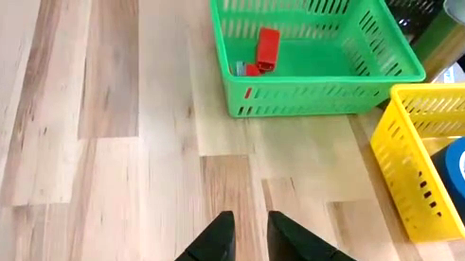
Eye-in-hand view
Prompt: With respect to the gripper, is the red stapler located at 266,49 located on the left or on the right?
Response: Right.

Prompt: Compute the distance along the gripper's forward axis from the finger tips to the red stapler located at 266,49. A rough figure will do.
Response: Roughly 19 centimeters.

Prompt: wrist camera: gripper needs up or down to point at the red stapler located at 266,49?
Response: Up.

